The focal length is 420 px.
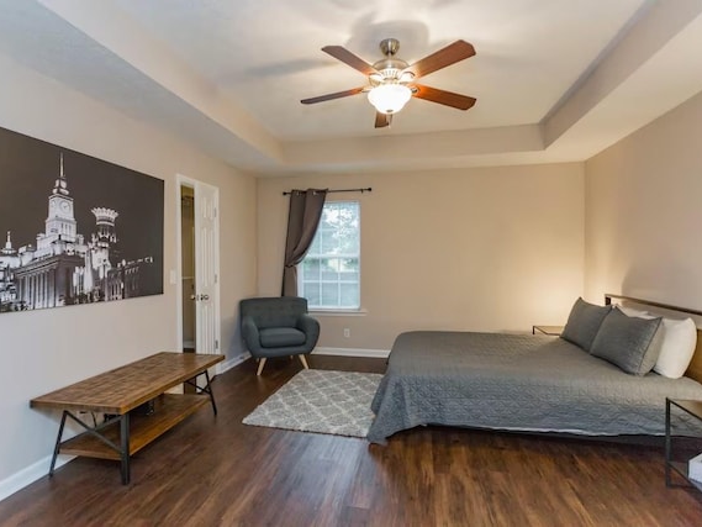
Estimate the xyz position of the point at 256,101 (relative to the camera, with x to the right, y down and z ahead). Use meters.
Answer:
(-0.84, -1.43, 3.66)

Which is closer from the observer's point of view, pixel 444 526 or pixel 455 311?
pixel 444 526

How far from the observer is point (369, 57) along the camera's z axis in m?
2.91

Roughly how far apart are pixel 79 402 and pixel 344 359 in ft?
10.8

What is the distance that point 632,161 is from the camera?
379cm

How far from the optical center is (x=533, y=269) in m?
5.06

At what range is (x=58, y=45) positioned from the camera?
7.00 ft

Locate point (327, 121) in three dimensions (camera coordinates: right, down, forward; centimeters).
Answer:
(-24, -145, 422)

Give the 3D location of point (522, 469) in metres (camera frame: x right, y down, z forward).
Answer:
(1.05, 1.27, 2.58)

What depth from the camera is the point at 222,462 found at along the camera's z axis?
266cm

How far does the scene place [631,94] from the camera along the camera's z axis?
288cm

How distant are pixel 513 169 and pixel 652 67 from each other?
2.61 m

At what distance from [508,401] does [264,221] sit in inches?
156

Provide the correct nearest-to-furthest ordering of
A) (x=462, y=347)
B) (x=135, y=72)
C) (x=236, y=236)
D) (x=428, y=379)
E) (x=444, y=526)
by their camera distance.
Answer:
(x=444, y=526) → (x=135, y=72) → (x=428, y=379) → (x=462, y=347) → (x=236, y=236)

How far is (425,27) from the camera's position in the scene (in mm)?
2536

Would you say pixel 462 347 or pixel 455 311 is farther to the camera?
pixel 455 311

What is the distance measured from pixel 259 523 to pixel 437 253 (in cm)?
385

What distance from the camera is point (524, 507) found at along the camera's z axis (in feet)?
7.20

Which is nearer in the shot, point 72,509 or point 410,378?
point 72,509

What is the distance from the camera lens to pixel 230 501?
2.23 metres

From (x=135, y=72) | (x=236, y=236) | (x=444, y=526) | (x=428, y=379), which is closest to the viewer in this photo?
(x=444, y=526)

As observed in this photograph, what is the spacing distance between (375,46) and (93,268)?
2.45 metres

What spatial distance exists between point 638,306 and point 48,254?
179 inches
